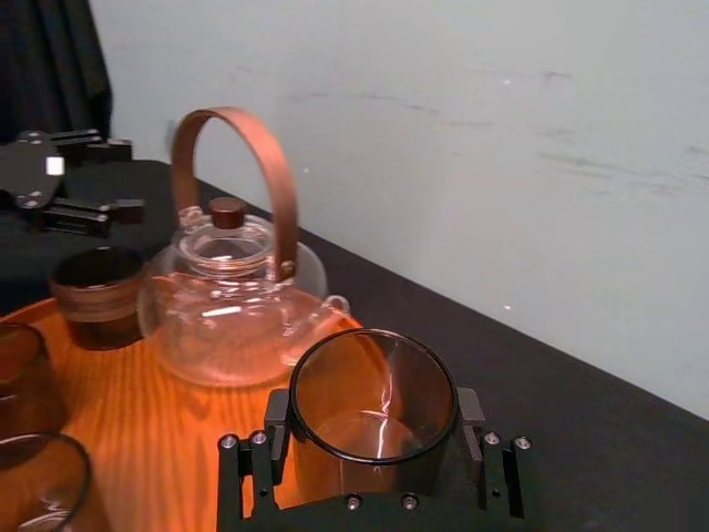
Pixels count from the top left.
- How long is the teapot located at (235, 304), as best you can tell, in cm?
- About 18.6 cm
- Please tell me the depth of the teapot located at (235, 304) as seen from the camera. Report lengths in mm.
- About 291 mm
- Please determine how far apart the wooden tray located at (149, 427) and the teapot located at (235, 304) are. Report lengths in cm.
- About 9.7 cm
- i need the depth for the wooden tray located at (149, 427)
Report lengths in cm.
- About 28.3 cm
